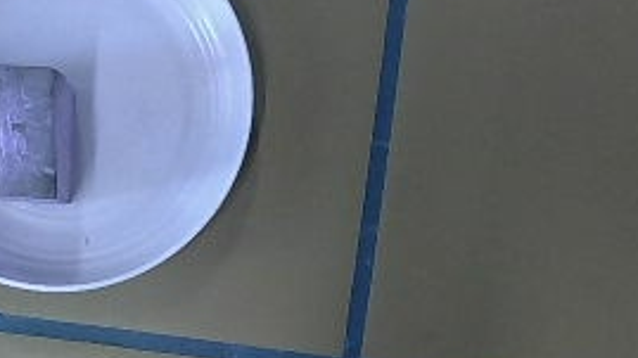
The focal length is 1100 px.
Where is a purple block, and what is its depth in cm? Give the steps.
Position in the image: (8, 133)
Endpoints: (2, 196), (10, 64)
Span in the image = √((10 − 2)² + (196 − 64)²) = 132 px
Actual span ≈ 6.3 cm
Distance = focal length × actual span / span in the image = 1100 × 6.3 / 132 = 52.5 cm
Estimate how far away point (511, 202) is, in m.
0.590
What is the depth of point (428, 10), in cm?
58.8
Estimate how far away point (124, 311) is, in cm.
58.5
